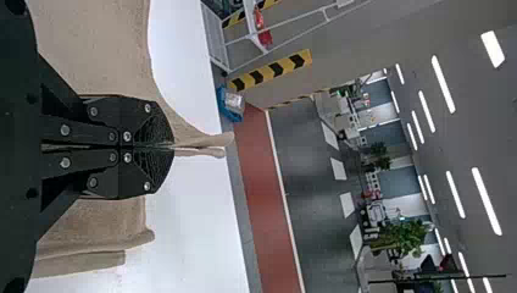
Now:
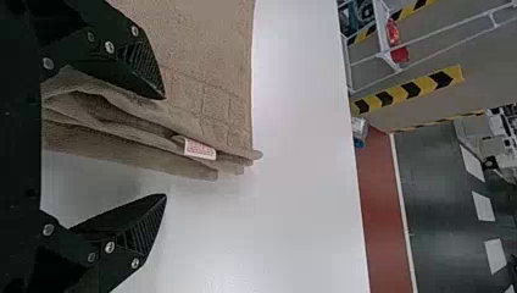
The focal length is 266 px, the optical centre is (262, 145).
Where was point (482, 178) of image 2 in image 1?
[337, 147]
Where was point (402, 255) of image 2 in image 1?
[281, 212]
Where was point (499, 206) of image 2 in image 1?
[349, 169]
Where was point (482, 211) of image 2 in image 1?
[337, 173]
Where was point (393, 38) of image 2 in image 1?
[259, 23]
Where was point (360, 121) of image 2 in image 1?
[237, 97]
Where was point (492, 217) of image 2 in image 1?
[344, 177]
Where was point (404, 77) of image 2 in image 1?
[269, 58]
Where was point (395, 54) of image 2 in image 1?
[261, 37]
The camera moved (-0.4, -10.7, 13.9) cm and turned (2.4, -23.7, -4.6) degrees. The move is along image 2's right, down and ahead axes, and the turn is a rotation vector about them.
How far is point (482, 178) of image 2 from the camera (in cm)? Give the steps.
In image 1: (337, 147)
Lens distortion: small
With the camera's turn undone = (337, 147) rotated by (-2.4, 23.7, 4.6) degrees = (480, 173)
Parallax in y = 173 - 178 = -5 px, too small to triangulate
Depth by eye ~ 634.0 cm
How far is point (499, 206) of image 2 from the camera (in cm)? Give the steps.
In image 1: (349, 169)
Lens distortion: small
With the camera's turn undone = (349, 169) rotated by (-2.4, 23.7, 4.6) degrees = (497, 203)
Parallax in y = 203 - 206 = -3 px, too small to triangulate
Depth by eye ~ 703.3 cm
